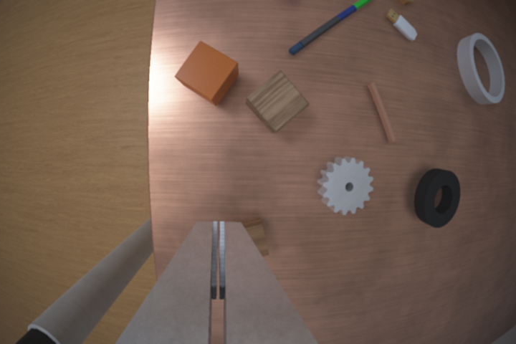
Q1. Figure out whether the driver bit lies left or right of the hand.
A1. right

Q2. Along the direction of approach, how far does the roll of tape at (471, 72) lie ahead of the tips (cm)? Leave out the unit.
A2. 13.7

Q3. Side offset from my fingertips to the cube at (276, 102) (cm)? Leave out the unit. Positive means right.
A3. 4.2

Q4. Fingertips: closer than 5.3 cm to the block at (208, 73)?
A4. no

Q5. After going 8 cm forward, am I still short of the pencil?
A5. yes

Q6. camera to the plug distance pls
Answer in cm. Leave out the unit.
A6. 17.9

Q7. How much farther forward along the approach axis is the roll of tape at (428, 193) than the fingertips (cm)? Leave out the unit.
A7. 6.9

